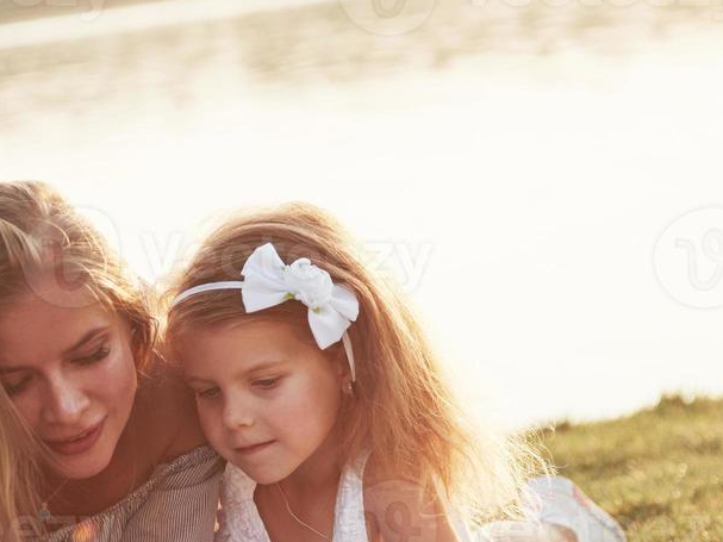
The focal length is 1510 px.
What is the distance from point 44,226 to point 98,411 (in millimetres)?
460

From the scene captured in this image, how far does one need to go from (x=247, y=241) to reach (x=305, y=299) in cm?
29

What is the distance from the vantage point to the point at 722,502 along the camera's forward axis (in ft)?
16.6

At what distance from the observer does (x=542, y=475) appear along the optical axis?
5.22 m

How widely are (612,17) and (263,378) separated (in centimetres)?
2013

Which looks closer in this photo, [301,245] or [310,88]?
[301,245]

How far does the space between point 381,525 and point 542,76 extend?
13933 millimetres

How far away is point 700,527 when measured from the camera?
15.6 feet

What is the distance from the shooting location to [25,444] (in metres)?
3.63

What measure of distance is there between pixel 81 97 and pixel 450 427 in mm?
16306

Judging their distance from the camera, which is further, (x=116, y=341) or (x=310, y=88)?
(x=310, y=88)

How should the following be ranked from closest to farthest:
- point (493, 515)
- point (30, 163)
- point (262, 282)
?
point (262, 282) < point (493, 515) < point (30, 163)

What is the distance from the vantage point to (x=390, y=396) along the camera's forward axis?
3.70 m

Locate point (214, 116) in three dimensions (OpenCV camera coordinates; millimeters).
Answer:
(-1576, -1676, 16512)

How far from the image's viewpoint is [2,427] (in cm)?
354

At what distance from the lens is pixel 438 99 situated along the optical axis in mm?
16279

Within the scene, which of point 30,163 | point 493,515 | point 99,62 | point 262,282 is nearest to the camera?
point 262,282

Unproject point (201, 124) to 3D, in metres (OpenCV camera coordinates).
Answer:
(-1.65, -1.53, 15.90)

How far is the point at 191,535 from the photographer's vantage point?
3.94m

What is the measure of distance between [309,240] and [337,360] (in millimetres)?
307

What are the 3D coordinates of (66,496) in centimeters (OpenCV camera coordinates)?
(-77, 59, 400)

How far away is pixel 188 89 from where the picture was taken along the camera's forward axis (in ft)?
62.6
